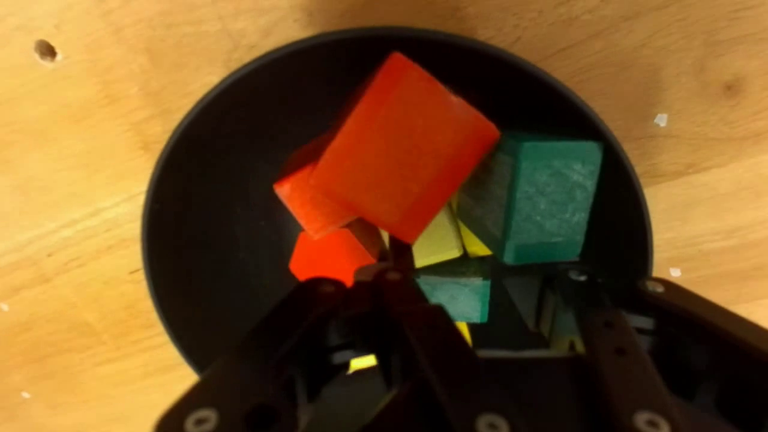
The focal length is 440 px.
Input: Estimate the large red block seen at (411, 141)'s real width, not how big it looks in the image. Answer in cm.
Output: 3.9 centimeters
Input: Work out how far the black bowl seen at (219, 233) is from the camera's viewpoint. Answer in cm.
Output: 19.0 centimeters
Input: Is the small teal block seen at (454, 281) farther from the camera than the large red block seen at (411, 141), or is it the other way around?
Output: the small teal block
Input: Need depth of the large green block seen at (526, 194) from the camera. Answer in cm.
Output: 12.6 centimeters
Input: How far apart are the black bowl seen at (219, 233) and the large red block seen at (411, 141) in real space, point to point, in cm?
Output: 10.7 centimeters
